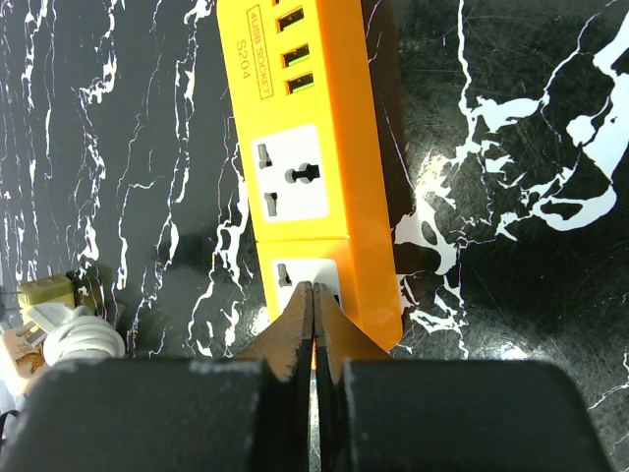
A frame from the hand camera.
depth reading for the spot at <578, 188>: 11.9cm
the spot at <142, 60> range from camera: 24.1cm
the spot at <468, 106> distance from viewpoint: 13.3cm
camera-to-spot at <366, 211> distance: 14.5cm
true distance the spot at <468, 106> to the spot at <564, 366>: 9.6cm
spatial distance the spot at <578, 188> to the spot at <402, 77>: 7.2cm
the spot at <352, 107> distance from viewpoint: 14.0cm
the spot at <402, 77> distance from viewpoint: 14.5cm
